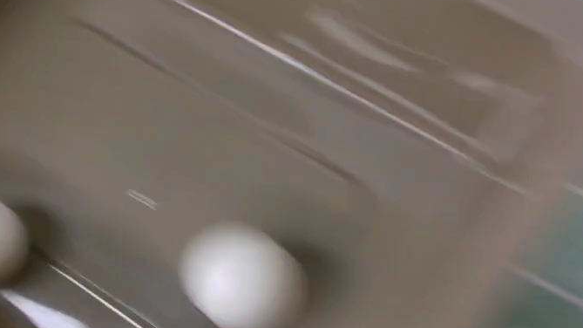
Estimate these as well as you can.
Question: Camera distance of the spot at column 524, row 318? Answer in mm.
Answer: 313 mm

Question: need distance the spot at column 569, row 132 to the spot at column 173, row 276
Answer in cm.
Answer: 17.6 cm

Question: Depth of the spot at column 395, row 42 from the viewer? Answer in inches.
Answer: 12.5 in

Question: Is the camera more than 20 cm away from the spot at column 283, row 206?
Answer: Yes

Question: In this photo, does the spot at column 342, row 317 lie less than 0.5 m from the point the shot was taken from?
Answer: Yes

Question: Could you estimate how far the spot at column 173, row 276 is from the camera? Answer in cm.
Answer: 33.8 cm

